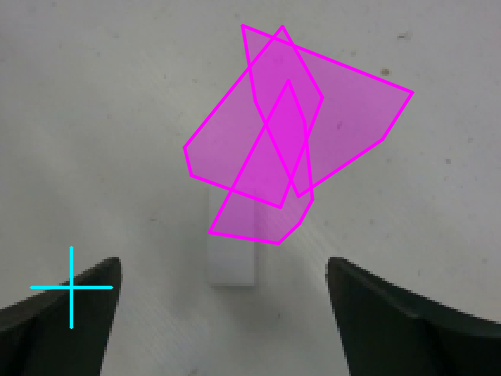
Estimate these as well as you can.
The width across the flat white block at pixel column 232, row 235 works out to 3 centimeters.
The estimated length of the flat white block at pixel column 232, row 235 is 6 centimeters.
